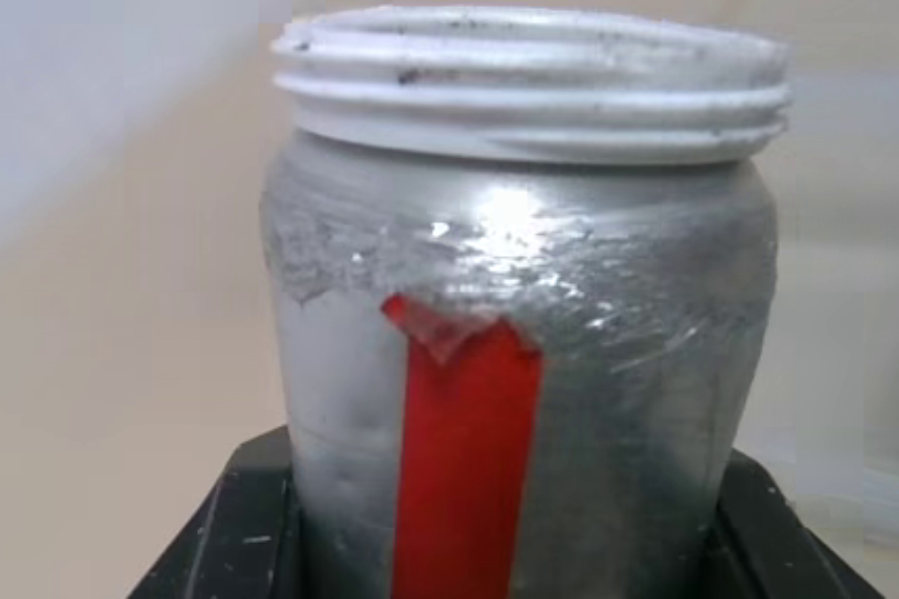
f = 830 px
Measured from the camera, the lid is 57 mm away.
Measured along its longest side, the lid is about 39 mm.
